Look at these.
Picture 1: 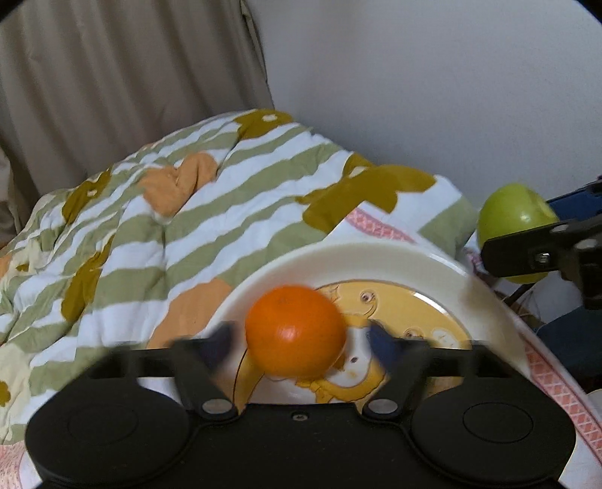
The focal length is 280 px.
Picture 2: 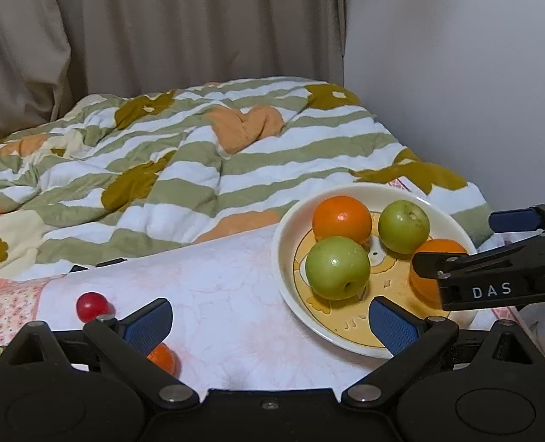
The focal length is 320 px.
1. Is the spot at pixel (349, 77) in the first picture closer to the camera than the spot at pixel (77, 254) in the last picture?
nope
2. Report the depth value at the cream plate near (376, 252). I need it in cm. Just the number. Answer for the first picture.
19.1
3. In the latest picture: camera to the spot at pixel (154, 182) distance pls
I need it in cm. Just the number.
63.0
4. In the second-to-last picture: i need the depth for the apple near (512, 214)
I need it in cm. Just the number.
10.2
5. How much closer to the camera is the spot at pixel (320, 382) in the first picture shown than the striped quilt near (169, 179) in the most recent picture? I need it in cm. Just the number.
47.1
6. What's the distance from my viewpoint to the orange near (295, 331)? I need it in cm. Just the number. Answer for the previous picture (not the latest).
13.4
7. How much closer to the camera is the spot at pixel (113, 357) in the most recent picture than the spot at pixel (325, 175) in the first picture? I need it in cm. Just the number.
51.9
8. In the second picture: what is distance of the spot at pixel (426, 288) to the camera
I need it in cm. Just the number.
24.8
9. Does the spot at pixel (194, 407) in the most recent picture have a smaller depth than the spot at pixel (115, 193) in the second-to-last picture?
yep
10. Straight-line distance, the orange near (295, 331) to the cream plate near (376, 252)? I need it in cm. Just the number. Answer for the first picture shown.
8.9
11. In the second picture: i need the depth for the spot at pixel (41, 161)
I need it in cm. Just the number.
74.0
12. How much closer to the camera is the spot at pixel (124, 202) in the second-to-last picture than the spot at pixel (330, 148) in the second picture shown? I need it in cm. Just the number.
14.6
